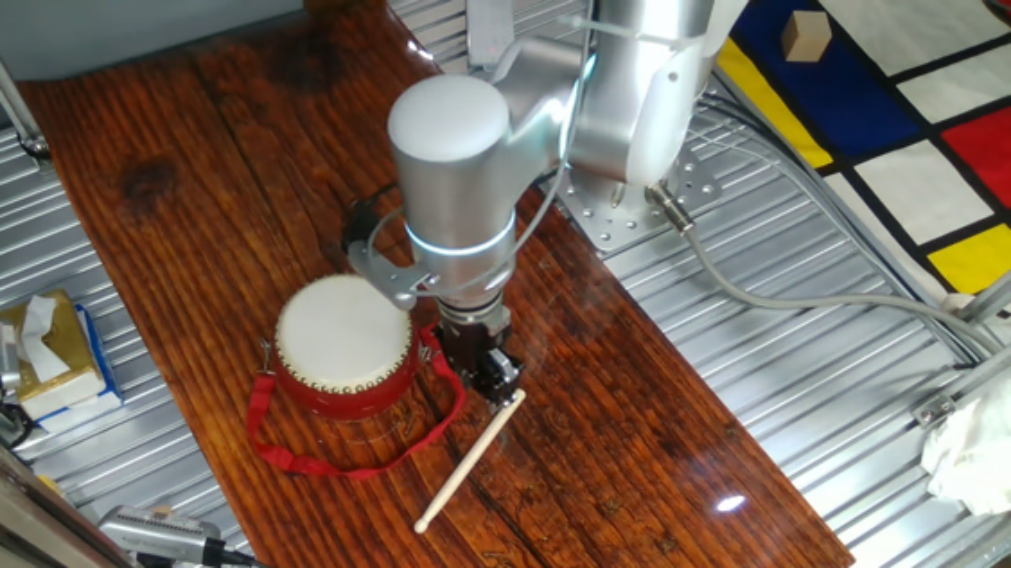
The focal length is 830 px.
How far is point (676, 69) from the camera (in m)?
0.648
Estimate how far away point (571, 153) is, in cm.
70.5
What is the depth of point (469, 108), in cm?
60.3
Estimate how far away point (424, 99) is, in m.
0.606
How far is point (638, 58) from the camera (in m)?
0.648
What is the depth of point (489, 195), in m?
0.672
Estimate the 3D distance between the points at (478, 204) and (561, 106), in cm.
10.6
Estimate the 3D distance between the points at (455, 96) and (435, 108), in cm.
1.7
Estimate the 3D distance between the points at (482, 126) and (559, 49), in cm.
14.4
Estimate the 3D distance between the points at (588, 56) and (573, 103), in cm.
4.7
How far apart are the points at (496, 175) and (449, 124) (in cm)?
7.4
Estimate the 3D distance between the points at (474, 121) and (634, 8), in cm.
15.6
